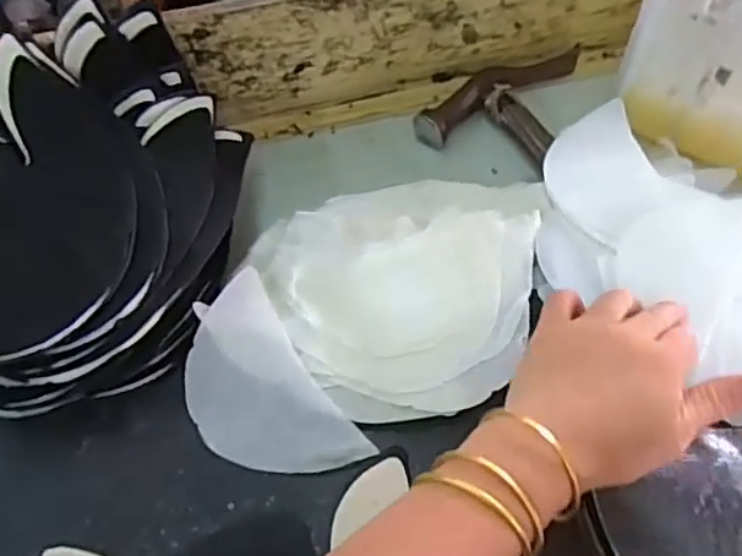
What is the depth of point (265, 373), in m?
0.41
